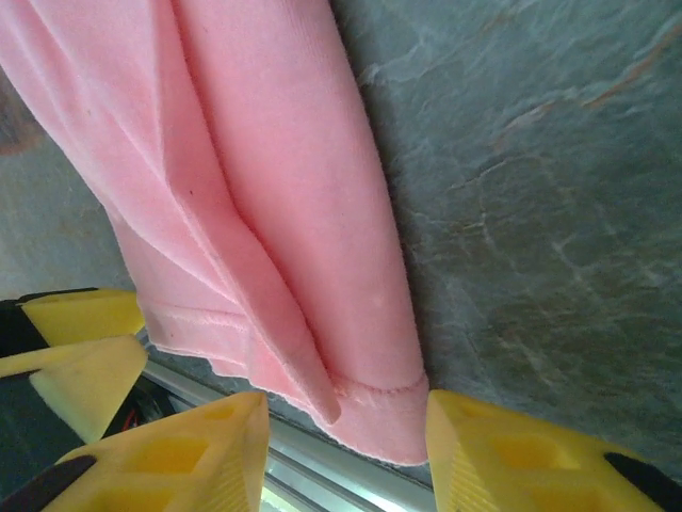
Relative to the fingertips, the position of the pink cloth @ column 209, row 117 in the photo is higher.
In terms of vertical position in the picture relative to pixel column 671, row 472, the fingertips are further up.
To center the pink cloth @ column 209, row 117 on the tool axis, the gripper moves 3.5cm left and 5.7cm up.
